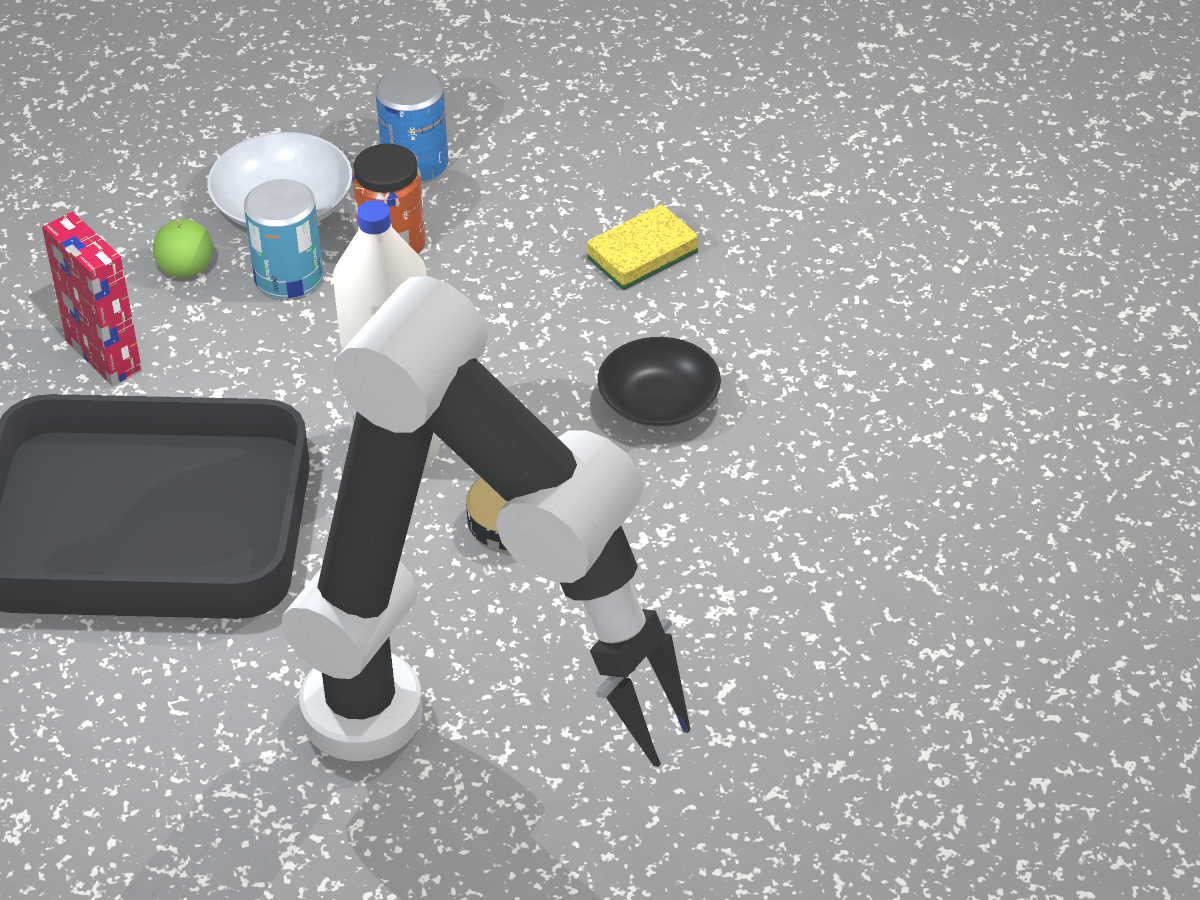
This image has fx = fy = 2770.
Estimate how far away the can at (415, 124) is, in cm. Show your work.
Real size ≈ 7.2 cm
Endpoints: (379, 127), (445, 122)
Size in the image = √((445 - 379)² + (127 - 122)²) = 66 px
Distance = focal length × real size / size in the image = 2770 × 7.2 / 66 = 302.2 cm
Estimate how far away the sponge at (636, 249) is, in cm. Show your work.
Real size ≈ 10.8 cm
Endpoints: (599, 268), (686, 225)
Size in the image = √((686 - 599)² + (268 - 225)²) = 97 px
Distance = focal length × real size / size in the image = 2770 × 10.8 / 97 = 308.4 cm
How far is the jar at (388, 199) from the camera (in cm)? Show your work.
Real size ≈ 7.0 cm
Endpoints: (355, 202), (422, 196)
Size in the image = √((422 - 355)² + (202 - 196)²) = 67 px
Distance = focal length × real size / size in the image = 2770 × 7.0 / 67 = 289.4 cm
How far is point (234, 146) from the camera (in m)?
3.053
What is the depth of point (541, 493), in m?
2.170
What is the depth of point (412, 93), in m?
2.998
